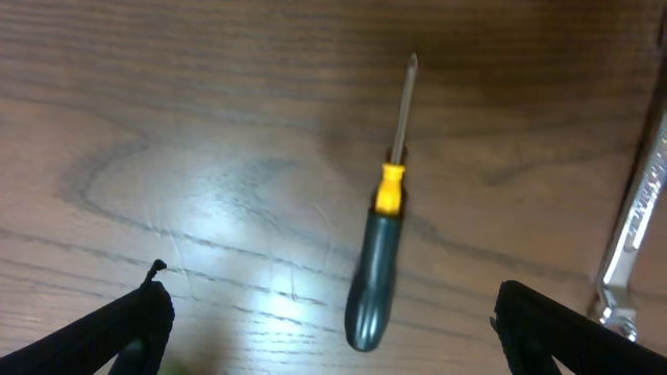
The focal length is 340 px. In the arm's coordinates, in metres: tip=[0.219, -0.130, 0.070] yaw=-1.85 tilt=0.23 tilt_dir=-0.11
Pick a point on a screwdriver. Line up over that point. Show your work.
Screwdriver: at (376, 272)
Spot straight below the gripper: (337, 219)
Error right in the image ≈ 0.020 m
Error up in the image ≈ -0.021 m
Image right, in the arm's axes = (cos(yaw), sin(yaw)) = (cos(-1.85), sin(-1.85)) = (-0.276, -0.961)
Image up, in the arm's axes = (-sin(yaw), cos(yaw)) = (0.961, -0.276)
Move = error right × image right + error up × image up = 0.020 × (-0.276, -0.961) + (-0.021) × (0.961, -0.276) = (-0.026, -0.013) m
New position = tip + move = (0.219, -0.130) + (-0.026, -0.013) = (0.193, -0.143) m
Length of the move = √((-0.026)² + (-0.013)²) = 0.029 m
Lined up before moving (within 0.02 m)? 0.029 ≥ 0.02, so no
